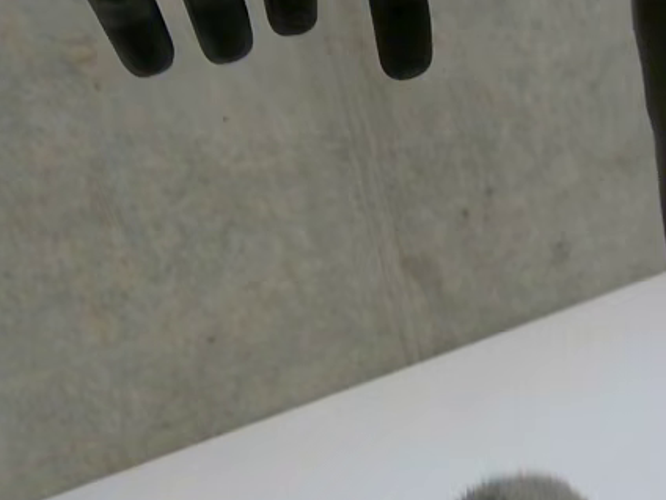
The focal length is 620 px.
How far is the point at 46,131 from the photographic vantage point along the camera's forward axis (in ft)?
2.00

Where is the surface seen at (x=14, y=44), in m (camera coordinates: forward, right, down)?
(0.596, -0.295, -0.192)

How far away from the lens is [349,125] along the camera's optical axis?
66.9 centimetres

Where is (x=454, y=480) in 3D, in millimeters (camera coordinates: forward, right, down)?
(468, 92, 173)

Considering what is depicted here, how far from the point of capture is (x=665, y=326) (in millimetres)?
625

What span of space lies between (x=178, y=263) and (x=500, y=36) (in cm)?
44.1

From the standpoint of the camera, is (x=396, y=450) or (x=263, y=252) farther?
(x=263, y=252)

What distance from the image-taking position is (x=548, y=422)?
510 mm

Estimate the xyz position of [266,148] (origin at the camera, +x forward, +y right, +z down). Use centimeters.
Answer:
(65.3, -6.9, -10.7)

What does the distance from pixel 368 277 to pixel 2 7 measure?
44.2cm

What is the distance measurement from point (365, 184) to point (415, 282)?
12.6 centimetres

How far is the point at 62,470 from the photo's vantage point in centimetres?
64.6

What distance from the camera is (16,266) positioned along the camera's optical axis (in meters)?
0.62

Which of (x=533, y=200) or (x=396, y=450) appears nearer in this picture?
(x=396, y=450)

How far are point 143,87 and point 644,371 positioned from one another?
1.815ft

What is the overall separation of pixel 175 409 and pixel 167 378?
0.112ft

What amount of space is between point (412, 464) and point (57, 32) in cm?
51.0

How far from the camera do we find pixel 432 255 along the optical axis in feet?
2.31

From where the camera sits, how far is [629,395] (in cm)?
51.9

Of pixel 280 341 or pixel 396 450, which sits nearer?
pixel 396 450

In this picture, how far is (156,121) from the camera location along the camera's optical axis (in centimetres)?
62.8
